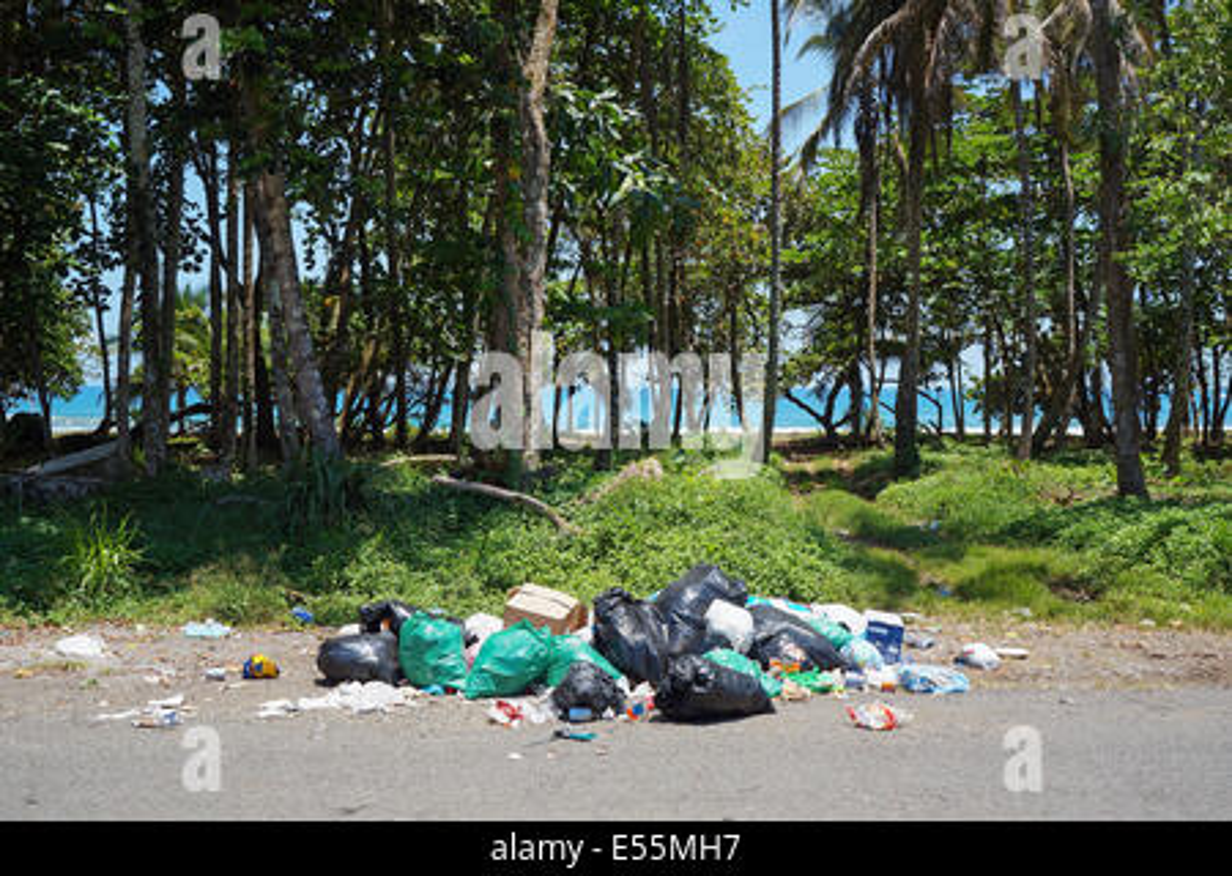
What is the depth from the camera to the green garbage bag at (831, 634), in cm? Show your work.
Edge pixels: (810, 615), (846, 647)
Physical size across the view ≈ 37.0 cm
Apparent size = √((846 − 810)² + (647 − 615)²) = 48 px
Focal length ≈ 850 px
Distance = focal length × physical size ÷ apparent size = 850 × 37.0 ÷ 48 = 655.2 cm
